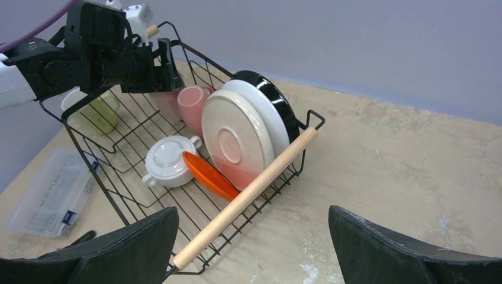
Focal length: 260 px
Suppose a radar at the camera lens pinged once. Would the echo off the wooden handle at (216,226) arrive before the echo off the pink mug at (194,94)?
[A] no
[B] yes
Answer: B
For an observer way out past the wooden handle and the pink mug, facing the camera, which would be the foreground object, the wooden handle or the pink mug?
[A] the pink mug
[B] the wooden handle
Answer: A
